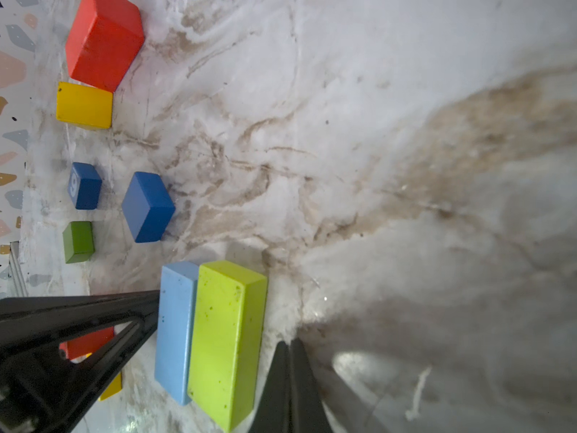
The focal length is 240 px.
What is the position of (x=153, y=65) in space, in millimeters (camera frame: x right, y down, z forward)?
(-93, -97, 167)

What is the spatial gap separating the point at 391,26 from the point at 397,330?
0.300 feet

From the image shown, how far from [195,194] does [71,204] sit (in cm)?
23.2

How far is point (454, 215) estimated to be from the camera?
2.68 inches

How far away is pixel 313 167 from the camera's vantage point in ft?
0.31

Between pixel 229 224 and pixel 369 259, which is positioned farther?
pixel 229 224

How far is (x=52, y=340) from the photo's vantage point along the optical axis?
0.11 m

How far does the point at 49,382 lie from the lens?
125 millimetres

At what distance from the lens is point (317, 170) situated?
0.09 metres

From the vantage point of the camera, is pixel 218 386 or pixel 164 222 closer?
pixel 218 386

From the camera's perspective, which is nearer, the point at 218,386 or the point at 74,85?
the point at 218,386

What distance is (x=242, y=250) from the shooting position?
0.12 metres

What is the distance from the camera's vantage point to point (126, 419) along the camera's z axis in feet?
0.62

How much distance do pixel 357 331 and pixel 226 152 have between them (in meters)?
0.10

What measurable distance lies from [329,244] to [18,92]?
0.66m

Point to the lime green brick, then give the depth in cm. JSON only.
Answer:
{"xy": [228, 337], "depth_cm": 10.1}

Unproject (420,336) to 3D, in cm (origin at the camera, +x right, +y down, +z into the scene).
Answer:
(4.0, 3.4, 7.3)

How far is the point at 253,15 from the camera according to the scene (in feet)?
0.37
